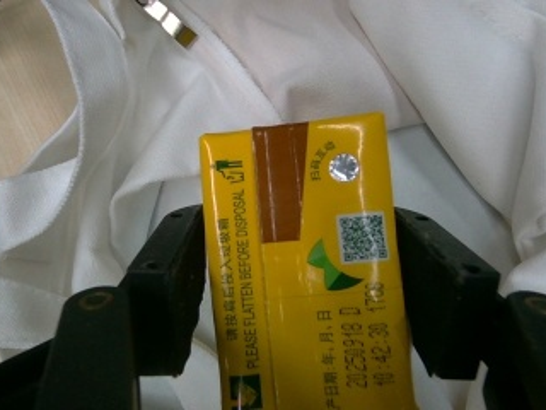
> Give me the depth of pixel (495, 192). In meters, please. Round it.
About 0.17 m
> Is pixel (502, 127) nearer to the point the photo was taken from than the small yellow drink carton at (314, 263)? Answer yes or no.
No
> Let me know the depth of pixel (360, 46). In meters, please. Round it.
About 0.18 m
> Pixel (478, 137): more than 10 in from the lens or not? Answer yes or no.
No
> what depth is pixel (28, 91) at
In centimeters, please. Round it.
About 18 cm
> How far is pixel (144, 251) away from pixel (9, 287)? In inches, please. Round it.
About 4 in
